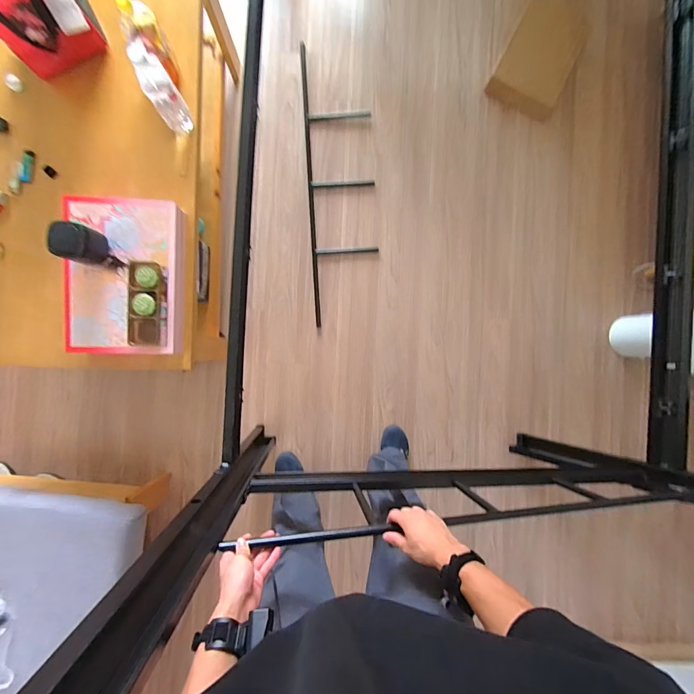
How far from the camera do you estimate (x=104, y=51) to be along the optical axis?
3.133 feet

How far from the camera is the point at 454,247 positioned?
1439 mm

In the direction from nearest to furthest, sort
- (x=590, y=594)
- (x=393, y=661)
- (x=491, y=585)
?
(x=393, y=661) → (x=491, y=585) → (x=590, y=594)

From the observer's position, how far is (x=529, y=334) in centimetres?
144.5

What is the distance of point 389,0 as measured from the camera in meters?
1.460

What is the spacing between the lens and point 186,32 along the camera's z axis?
3.208ft

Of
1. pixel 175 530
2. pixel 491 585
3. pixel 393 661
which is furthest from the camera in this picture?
pixel 175 530

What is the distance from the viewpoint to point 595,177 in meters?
1.499

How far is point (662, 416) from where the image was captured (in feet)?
3.422

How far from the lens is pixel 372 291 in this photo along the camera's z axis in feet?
4.698

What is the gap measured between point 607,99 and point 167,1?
1.633 metres

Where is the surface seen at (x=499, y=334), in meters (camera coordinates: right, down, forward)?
(0.606, -0.048, 1.440)

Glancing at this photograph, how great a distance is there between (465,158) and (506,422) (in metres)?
1.052

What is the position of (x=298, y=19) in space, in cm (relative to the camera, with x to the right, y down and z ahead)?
(-19.1, -129.4, 143.5)

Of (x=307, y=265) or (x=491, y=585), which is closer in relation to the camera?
(x=491, y=585)

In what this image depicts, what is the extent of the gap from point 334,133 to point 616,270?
49.98 inches

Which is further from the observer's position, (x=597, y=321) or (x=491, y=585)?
(x=597, y=321)

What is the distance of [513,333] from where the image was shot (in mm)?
1445

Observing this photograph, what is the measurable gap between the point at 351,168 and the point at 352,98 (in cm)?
28.1

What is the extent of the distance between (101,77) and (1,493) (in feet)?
4.255

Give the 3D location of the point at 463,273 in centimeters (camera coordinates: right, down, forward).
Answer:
(46.3, -29.0, 143.9)

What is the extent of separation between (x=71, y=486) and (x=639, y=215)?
2.426 meters

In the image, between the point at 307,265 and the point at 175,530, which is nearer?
the point at 175,530
